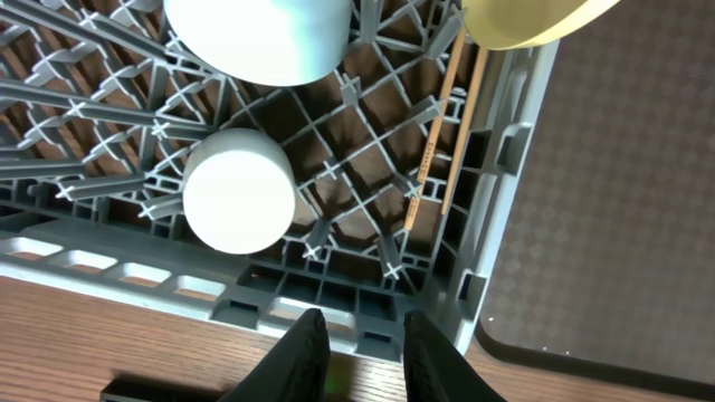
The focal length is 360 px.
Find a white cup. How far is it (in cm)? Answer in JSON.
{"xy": [237, 193], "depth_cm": 18.8}
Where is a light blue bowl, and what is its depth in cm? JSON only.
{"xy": [263, 35], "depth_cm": 19.6}
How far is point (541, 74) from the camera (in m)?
0.210
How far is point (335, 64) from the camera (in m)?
0.241
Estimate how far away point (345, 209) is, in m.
0.310
